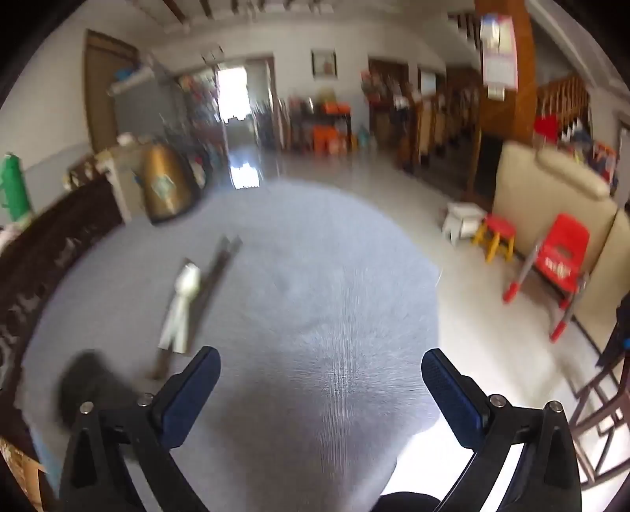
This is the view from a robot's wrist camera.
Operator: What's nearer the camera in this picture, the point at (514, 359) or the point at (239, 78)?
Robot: the point at (514, 359)
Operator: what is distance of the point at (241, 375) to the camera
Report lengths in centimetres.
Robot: 21.8 cm
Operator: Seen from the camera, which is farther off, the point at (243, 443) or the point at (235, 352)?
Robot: the point at (235, 352)
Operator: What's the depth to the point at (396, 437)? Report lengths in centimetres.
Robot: 16.4 cm
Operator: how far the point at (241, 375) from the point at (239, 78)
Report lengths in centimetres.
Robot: 487.7 cm
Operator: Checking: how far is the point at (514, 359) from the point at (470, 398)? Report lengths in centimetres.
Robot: 110.0 cm
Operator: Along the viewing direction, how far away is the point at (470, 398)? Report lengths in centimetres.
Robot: 6.4 cm
